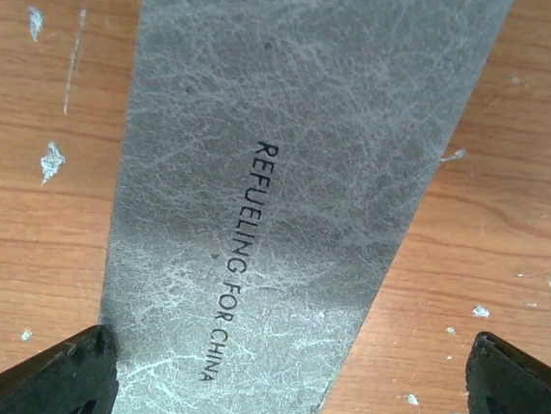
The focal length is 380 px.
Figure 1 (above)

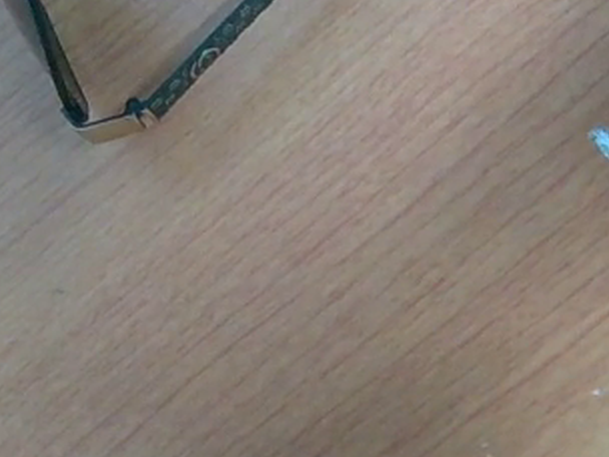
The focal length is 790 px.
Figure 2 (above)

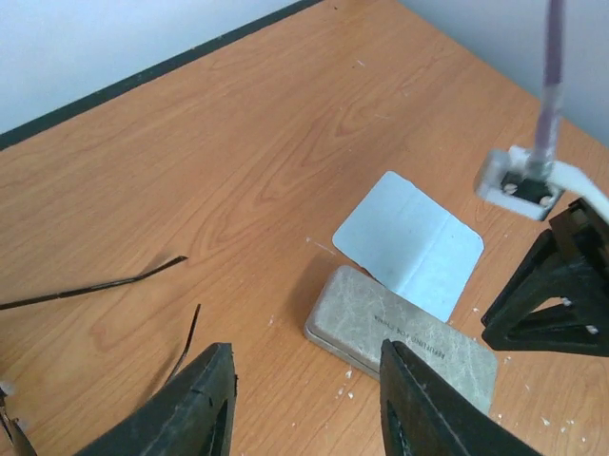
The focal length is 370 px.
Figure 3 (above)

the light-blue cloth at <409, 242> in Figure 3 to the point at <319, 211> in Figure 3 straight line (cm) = 10.2
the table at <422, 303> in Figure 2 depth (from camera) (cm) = 16.0
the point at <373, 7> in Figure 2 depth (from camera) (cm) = 17.7
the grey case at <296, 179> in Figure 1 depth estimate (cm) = 7.9
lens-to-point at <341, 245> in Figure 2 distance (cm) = 16.7
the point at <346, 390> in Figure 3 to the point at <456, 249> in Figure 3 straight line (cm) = 20.3
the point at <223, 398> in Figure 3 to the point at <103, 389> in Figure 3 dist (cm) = 23.2
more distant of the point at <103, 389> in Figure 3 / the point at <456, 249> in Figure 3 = point at <456, 249> in Figure 3
